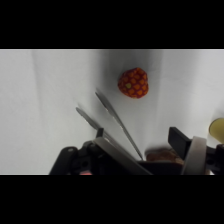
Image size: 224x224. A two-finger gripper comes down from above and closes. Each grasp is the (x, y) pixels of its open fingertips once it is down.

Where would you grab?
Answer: [[131, 102], [133, 63]]

